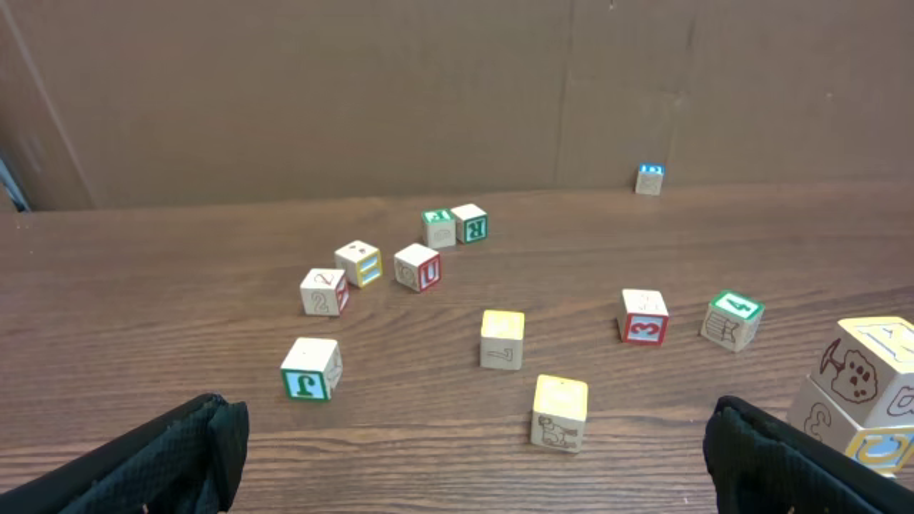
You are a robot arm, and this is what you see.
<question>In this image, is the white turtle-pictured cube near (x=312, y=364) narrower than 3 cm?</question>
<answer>No</answer>
